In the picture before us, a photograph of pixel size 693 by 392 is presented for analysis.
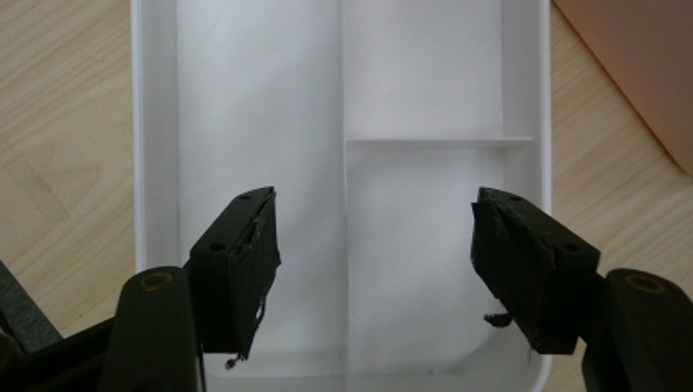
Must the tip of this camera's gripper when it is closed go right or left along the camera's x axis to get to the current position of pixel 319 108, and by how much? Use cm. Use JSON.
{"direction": "left", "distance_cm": 2.2}

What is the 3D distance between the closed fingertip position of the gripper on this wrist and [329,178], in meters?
0.054

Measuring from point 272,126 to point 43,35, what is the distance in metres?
0.108

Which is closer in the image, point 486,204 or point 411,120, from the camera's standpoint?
point 486,204

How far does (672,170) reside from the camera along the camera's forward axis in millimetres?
166

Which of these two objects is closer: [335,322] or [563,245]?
[563,245]

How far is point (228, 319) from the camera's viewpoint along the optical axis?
0.233 feet

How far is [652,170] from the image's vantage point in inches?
6.53

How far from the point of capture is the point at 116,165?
157 mm

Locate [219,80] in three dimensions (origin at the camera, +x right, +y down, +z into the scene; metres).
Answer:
(-0.056, -0.052, 0.159)

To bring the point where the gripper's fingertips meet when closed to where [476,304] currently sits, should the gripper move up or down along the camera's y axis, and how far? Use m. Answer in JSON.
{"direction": "down", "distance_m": 0.044}

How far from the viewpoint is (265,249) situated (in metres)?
0.090

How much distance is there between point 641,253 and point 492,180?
0.080 meters

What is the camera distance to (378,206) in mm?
162

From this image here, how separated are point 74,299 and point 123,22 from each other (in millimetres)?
126

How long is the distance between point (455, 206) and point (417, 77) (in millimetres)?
62

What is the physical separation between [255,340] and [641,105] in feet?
0.677

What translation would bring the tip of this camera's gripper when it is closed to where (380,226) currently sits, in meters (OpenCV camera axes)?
(0.005, 0.007, 0.049)

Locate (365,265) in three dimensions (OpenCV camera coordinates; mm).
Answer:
(9, 32, 161)

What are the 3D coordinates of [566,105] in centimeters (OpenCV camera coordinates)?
(10.4, -4.2, 16.4)

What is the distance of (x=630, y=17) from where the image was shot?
0.474ft

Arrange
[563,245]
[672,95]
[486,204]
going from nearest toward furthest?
[563,245] → [486,204] → [672,95]

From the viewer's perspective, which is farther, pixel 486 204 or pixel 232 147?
pixel 232 147

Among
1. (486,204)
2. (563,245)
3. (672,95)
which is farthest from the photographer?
(672,95)

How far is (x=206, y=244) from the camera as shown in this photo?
71 mm

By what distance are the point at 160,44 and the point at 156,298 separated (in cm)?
12.6

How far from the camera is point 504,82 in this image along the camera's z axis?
0.533 feet
